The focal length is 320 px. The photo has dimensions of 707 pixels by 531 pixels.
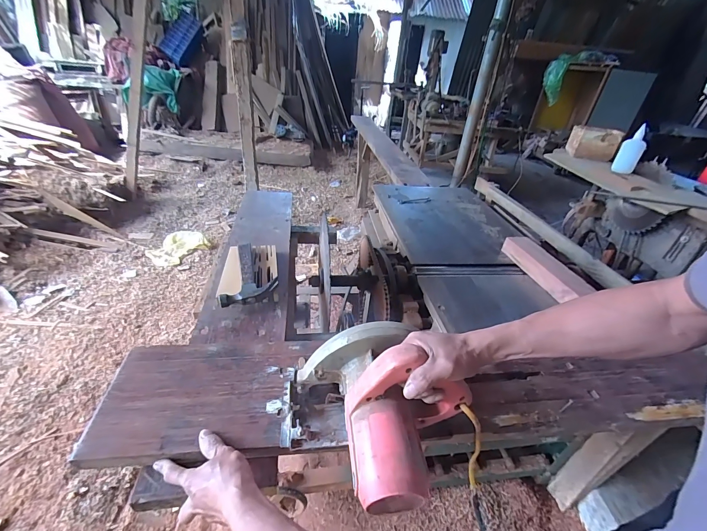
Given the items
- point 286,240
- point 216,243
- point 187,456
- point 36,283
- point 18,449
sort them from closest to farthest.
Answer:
point 187,456
point 286,240
point 18,449
point 36,283
point 216,243

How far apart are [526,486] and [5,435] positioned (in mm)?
1889

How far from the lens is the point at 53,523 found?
38.51 inches

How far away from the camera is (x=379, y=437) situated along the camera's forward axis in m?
0.391

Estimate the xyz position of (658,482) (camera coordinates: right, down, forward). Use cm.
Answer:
(102.3, 72.7, 109.0)

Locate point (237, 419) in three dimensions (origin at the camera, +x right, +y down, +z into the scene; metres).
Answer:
(-0.174, 0.230, 0.486)

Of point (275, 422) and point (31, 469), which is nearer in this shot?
point (275, 422)

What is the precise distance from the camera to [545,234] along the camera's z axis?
125.9 centimetres

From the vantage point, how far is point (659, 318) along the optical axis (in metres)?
0.367

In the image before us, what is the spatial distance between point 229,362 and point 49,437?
118.2 centimetres

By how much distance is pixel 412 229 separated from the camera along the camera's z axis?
1213 mm

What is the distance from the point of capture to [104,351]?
1.535 m

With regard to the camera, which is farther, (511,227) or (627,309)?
(511,227)

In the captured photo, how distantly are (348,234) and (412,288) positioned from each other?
72.01 inches

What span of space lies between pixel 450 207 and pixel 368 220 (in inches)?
14.67

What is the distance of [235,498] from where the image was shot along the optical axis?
34.7 centimetres

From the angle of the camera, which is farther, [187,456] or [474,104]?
[474,104]

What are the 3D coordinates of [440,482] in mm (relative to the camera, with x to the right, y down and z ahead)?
(295, 737, 1105)

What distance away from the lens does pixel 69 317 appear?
1694mm

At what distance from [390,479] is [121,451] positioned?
36.4cm

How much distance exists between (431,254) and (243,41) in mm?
2014

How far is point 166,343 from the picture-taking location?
1624 mm

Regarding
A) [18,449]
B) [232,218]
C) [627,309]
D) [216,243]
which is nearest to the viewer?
[627,309]
